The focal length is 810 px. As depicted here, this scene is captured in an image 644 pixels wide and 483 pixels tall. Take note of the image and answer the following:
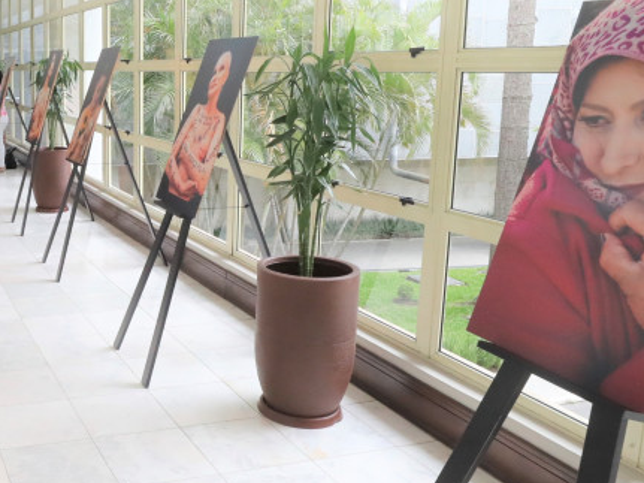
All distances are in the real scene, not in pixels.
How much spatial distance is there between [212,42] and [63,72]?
3886 millimetres

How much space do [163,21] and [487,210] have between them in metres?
4.28

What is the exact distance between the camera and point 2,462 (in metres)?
3.02

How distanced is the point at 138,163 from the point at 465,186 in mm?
4683

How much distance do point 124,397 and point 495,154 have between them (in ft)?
6.42

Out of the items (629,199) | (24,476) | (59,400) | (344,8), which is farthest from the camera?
(344,8)

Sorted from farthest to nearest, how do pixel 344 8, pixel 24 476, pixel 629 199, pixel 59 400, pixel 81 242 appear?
pixel 81 242 > pixel 344 8 > pixel 59 400 > pixel 24 476 > pixel 629 199

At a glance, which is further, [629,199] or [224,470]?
[224,470]

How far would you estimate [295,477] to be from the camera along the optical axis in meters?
3.10

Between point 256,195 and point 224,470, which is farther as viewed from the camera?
point 256,195

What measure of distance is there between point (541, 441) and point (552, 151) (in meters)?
1.29

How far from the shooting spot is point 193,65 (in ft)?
20.1

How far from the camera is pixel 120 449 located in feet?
10.5

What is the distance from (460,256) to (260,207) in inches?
71.0

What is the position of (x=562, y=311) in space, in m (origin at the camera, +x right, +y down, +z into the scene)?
(0.56, 0.16, 2.03)

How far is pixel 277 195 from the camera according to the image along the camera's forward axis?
15.1 feet

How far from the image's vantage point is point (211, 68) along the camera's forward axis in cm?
407

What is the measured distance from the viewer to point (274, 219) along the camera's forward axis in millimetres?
4857

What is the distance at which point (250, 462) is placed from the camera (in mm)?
3186

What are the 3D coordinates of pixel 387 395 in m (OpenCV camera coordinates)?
(0.29, 0.70, 3.84)

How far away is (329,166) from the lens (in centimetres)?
346

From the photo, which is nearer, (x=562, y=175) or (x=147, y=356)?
(x=562, y=175)

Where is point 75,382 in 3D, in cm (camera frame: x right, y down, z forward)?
(-120, 69, 386)
